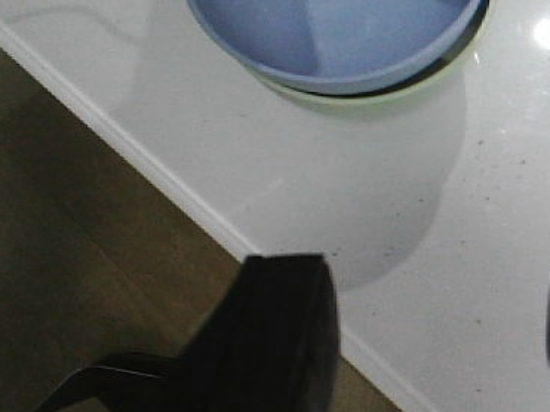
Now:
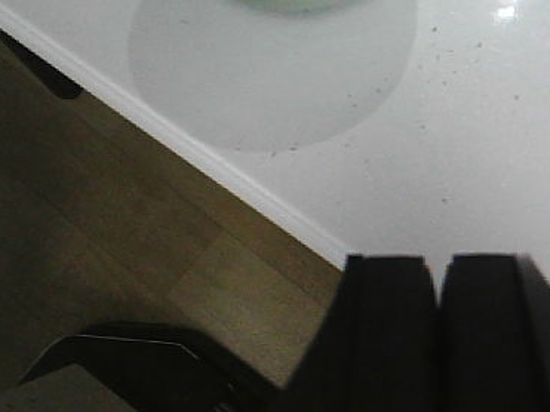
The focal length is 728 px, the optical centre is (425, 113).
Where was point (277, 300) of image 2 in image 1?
hidden
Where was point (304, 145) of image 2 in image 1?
[340, 253]
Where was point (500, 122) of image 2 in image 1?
[539, 244]
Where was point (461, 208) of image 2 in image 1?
[494, 333]
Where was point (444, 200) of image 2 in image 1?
[476, 323]
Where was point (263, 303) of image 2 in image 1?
hidden
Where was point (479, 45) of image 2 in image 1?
[522, 160]
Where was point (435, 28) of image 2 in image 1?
[479, 140]
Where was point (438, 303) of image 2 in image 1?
on the gripper
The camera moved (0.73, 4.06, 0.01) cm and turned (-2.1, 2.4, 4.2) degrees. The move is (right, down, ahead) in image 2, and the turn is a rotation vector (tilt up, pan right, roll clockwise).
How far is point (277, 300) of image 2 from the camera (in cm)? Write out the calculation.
Same point in image 1: hidden, so can't triangulate
Estimated depth ≈ 112.2 cm
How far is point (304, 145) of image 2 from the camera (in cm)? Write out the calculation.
Same point in image 1: (340, 253)
Lens distortion: small
With the camera's turn undone = (340, 253) rotated by (2.1, -2.4, -4.2) degrees = (319, 233)
Parallax in y = 233 - 145 = 88 px
Pixels from centre = 233 - 113 = 120 px
Depth = (focal length · move down - pixels from centre · move ahead) / parallax = (728 · 4.06 - 120 · 0.01) / 88 = (2955.68 - 1.2) / 88 = 2954.48 / 88 = 33.6 cm
